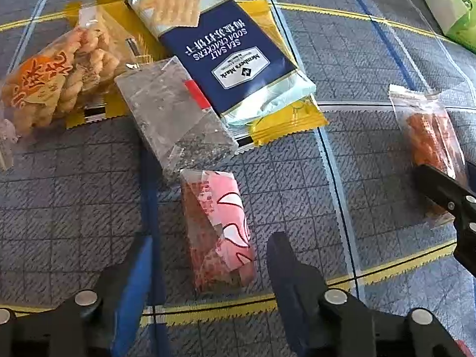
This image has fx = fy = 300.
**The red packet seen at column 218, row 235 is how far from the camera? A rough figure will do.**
113 millimetres.

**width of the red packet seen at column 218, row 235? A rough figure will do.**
23 millimetres.

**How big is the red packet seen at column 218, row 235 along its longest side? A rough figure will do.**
48 millimetres.

